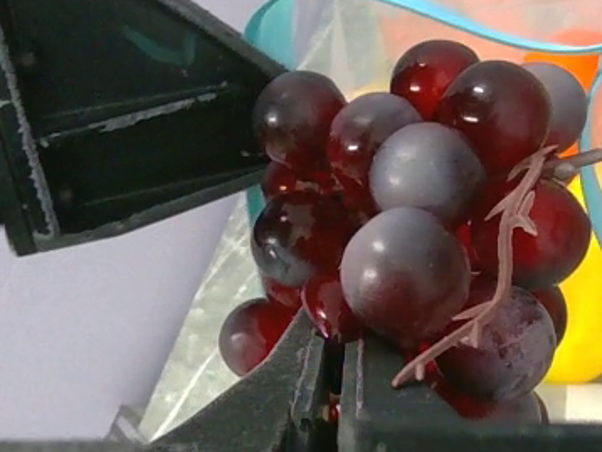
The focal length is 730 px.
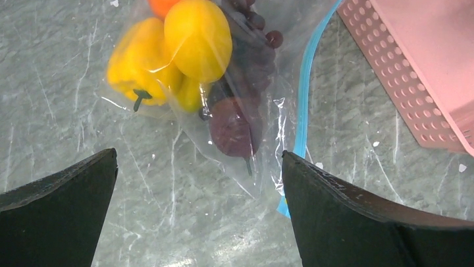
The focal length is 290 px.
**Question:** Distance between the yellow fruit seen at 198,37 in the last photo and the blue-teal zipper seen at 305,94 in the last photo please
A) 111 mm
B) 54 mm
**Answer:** A

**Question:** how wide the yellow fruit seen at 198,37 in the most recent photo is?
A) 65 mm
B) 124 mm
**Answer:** A

